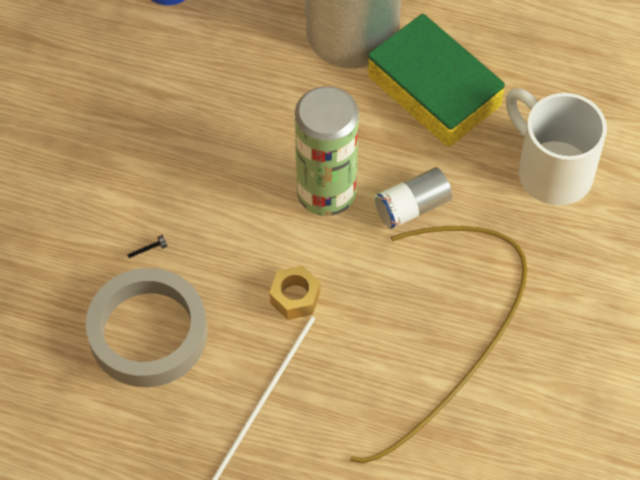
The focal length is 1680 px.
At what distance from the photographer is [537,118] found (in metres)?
1.474

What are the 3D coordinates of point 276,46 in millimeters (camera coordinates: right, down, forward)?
(-41, -182, 1580)

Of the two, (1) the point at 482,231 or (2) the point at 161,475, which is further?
(1) the point at 482,231

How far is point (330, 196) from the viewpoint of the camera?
145.7 centimetres

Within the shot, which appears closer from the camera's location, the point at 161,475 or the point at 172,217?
the point at 161,475

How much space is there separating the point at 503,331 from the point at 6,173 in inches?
18.36

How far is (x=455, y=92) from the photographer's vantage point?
4.960 ft

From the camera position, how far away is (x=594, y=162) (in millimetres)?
1454

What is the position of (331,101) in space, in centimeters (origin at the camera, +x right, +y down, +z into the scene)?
(0.9, -11.4, 139.0)

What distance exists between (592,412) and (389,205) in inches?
9.74

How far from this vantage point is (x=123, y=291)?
56.59 inches

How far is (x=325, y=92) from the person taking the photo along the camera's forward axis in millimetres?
1394

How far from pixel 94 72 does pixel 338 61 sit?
0.227m

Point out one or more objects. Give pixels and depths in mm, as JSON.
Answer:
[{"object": "mug", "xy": [559, 135], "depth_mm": 1514}]

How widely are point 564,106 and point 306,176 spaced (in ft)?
0.776

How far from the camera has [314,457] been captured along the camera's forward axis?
138.2 cm

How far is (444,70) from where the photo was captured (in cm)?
152.3
